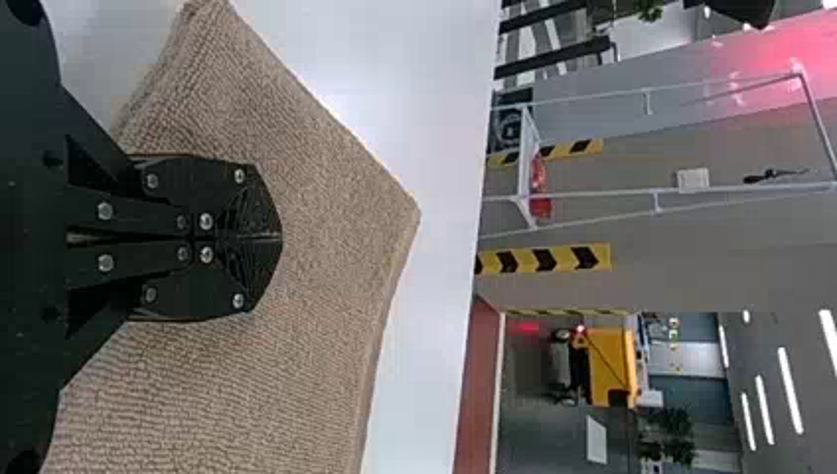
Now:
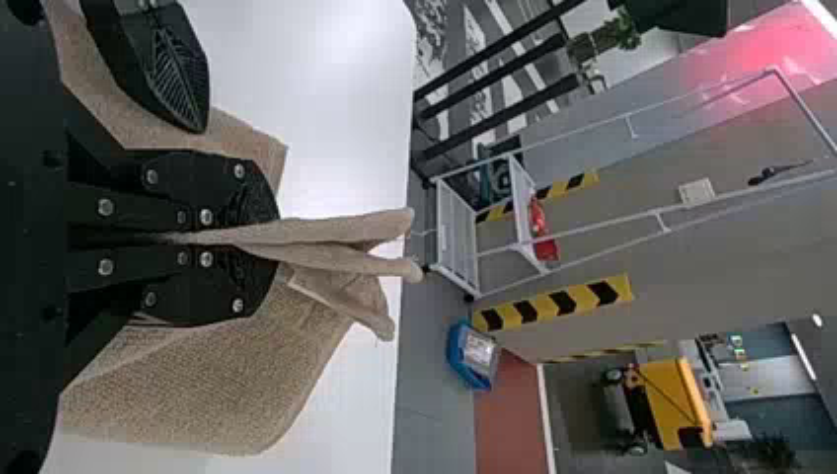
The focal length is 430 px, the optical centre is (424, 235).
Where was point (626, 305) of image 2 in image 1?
[603, 272]
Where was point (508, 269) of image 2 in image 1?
[499, 219]
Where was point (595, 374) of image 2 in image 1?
[547, 330]
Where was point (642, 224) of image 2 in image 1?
[636, 200]
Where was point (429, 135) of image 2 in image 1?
hidden
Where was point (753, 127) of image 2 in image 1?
[762, 127]
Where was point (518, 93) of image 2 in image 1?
[532, 48]
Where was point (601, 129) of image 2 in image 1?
[616, 99]
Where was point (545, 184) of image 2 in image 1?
[550, 143]
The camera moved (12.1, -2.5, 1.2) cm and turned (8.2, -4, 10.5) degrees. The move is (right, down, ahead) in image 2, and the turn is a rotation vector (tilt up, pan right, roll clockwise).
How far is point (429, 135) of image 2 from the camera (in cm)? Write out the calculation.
In image 1: hidden, so can't triangulate
Depth ≈ 246.9 cm
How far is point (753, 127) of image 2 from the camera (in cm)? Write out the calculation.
In image 1: (762, 127)
Lens distortion: small
With the camera's turn undone = (762, 127) rotated by (-8.2, 4, -10.5) degrees = (779, 123)
Disparity in x = 779 - 753 = 26 px
Pixels from centre = 779 - 424 = 355 px
Depth = (focal length * move right - pixels from centre * move ahead) / disparity = (430 * 12.1 - 355 * 1.2) / 26 = (5203 - 426) / 26 = 4777 / 26 = 183.7 cm
